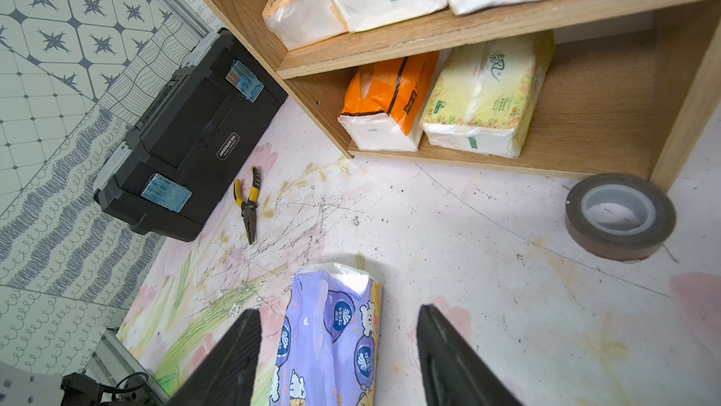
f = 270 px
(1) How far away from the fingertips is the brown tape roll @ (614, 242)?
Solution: Something like 0.217 m.
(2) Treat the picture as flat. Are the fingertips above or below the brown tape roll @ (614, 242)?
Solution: In the picture, the fingertips are below the brown tape roll @ (614, 242).
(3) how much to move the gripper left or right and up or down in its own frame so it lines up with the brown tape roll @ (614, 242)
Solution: To line the gripper up with the brown tape roll @ (614, 242) in its own frame, it should move 0.195 m to the right and 0.040 m down.
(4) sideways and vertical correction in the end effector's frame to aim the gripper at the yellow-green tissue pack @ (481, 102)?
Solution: The gripper should go 0.137 m to the right and 0.027 m up.
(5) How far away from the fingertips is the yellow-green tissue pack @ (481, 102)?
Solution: Something like 0.240 m.
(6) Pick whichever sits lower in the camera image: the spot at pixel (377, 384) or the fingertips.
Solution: In the camera image, the spot at pixel (377, 384) appears lower than the fingertips.
